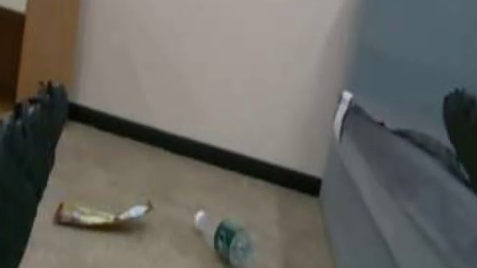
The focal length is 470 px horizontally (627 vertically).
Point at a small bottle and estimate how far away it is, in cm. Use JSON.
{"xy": [225, 234], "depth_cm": 99.9}
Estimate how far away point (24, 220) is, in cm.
9.5
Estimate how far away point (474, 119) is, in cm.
11.3
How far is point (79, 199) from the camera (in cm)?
109.1
